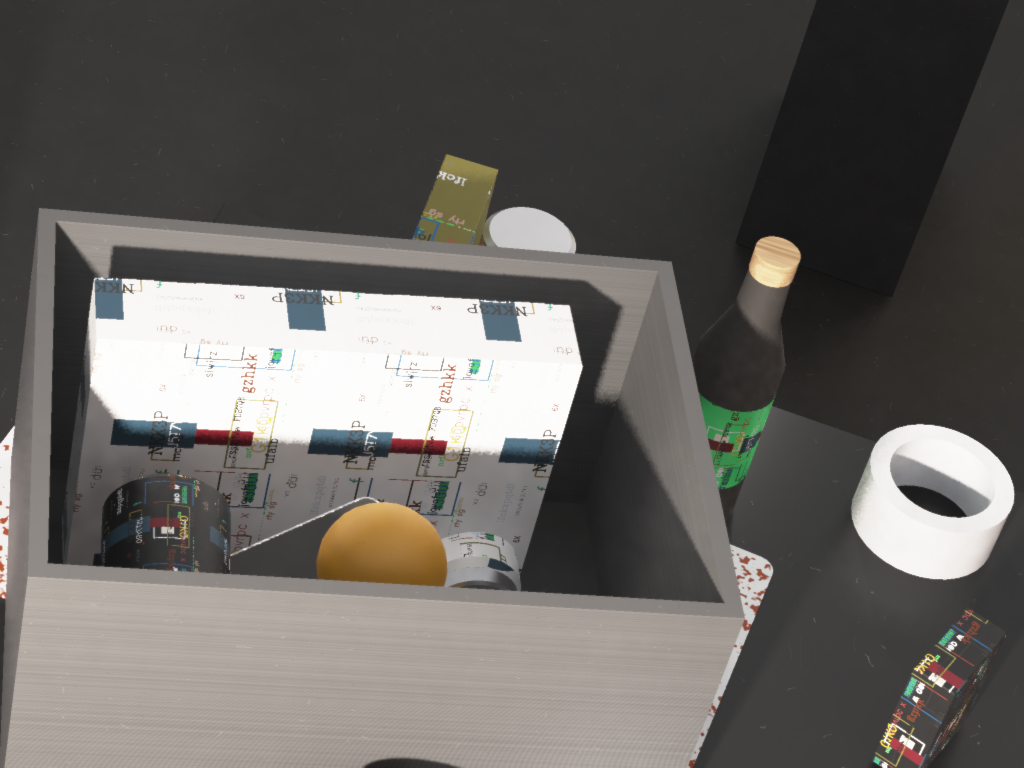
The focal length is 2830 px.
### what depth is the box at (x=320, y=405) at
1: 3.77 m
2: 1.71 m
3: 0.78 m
2: 1.71 m

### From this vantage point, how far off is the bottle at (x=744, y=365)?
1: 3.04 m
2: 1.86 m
2: 1.86 m

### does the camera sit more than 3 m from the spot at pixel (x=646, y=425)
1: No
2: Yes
1: No

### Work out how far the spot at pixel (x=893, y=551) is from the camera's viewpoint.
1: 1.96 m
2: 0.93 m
1: 1.96 m

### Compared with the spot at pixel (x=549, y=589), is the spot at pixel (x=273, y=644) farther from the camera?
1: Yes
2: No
2: No

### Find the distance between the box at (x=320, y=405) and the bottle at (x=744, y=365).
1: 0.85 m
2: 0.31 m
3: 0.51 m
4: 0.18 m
2: 0.31 m

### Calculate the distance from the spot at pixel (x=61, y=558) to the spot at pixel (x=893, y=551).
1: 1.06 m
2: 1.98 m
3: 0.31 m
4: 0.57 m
4: 0.57 m

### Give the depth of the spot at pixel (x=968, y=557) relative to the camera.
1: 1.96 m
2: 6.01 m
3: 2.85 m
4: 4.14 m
1: 1.96 m

